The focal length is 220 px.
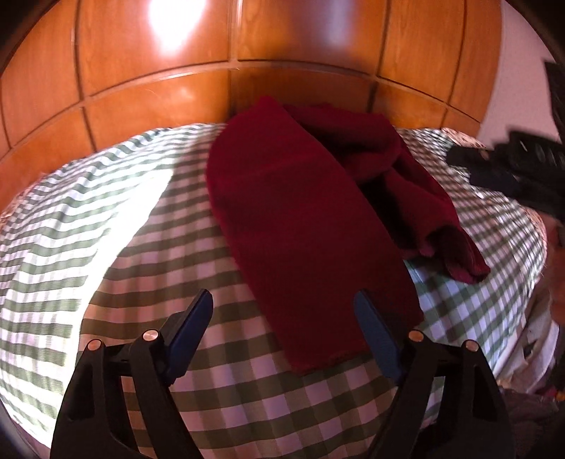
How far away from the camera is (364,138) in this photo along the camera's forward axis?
229mm

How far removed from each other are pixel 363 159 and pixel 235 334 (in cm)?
20.4

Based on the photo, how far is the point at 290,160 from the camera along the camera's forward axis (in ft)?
0.65

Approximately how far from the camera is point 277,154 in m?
0.21

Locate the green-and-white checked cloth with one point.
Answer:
[176, 229]

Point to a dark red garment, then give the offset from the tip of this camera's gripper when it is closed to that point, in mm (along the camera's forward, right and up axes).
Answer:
(300, 219), offset (37, 16, 49)

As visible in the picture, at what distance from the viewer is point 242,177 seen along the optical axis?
20.6cm

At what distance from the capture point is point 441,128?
0.60 metres

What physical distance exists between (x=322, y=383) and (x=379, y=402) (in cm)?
4.5

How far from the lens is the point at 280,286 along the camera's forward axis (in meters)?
0.15

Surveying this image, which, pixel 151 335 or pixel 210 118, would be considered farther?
pixel 210 118

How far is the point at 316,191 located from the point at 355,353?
0.13 m

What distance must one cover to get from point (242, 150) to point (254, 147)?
0.050 ft

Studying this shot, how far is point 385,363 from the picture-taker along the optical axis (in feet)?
0.22

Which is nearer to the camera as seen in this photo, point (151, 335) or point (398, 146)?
point (151, 335)

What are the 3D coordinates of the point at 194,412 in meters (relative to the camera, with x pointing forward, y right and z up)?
(0.095, -0.053, -0.109)

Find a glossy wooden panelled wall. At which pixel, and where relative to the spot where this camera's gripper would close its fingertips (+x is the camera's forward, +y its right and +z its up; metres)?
(247,53), offset (0.221, -0.071, 0.448)

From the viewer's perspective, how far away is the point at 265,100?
317 millimetres

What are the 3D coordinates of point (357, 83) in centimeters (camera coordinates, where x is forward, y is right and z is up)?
(45.5, 21.4, 42.2)

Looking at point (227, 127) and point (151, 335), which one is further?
point (227, 127)
